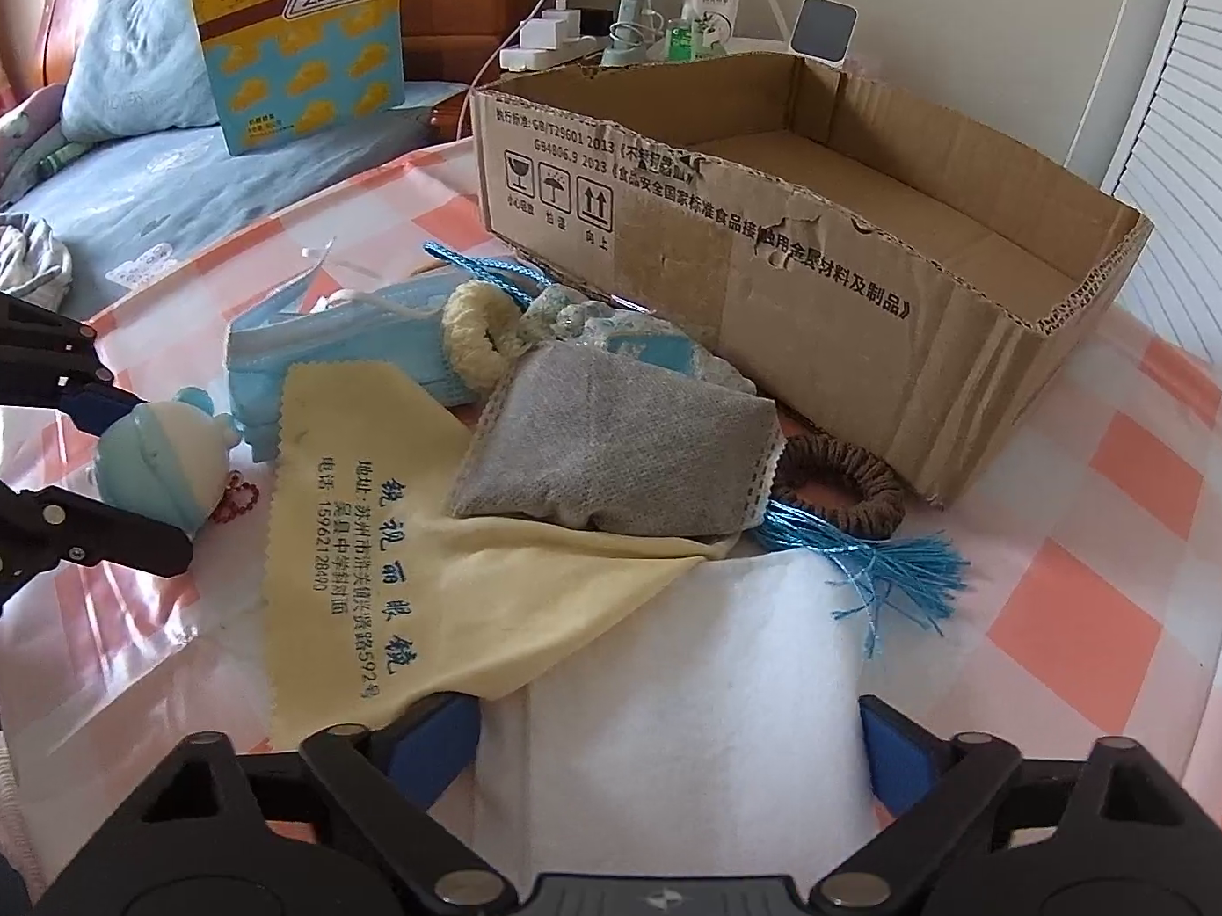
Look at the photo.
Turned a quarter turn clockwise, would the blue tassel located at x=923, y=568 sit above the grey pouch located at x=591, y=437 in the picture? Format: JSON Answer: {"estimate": "no"}
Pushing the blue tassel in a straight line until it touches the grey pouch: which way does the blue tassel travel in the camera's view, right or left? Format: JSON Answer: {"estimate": "left"}
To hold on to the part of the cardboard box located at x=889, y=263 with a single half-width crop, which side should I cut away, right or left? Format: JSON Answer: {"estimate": "left"}
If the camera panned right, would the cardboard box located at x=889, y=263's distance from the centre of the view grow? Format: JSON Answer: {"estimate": "no"}
